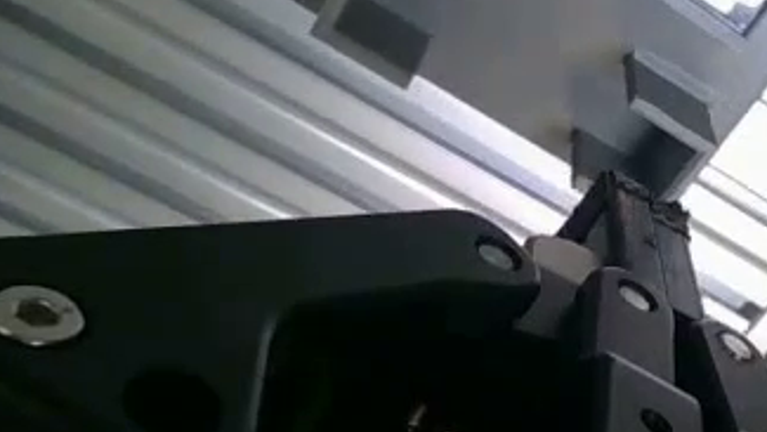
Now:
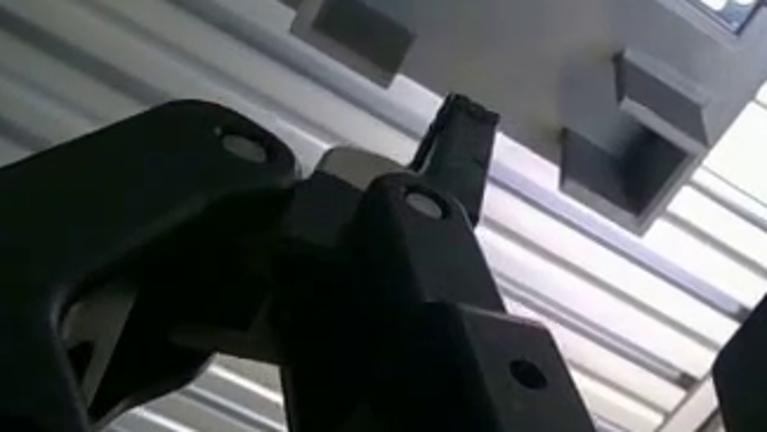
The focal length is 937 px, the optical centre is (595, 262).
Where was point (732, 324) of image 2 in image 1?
[740, 320]
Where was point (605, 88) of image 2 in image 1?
[615, 88]
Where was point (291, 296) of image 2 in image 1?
moved
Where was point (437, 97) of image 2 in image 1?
[451, 97]
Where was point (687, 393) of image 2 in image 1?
hidden
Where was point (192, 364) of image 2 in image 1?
on the gripper
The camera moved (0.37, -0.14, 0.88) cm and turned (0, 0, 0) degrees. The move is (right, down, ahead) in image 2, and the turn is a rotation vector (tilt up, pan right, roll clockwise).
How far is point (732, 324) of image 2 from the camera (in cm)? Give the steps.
In image 1: (740, 320)
Lens distortion: small
Corrected for the turn = (740, 320) rotated by (0, 0, 0) degrees = (740, 320)
Parallax in x = 740 - 732 = 8 px, too small to triangulate
Depth by eye ~ 38.1 cm
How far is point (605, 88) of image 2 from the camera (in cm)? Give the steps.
In image 1: (615, 88)
Lens distortion: small
Corrected for the turn = (615, 88) rotated by (0, 0, 0) degrees = (615, 88)
Parallax in x = 615 - 605 = 10 px
Pixels from centre = 615 - 595 = 20 px
Depth = (focal length * move right - pixels from centre * move ahead) / parallax = (937 * 0.37 - 20 * 0.88) / 10 = (346.69 - 17.6) / 10 = 329.09 / 10 = 32.9 cm
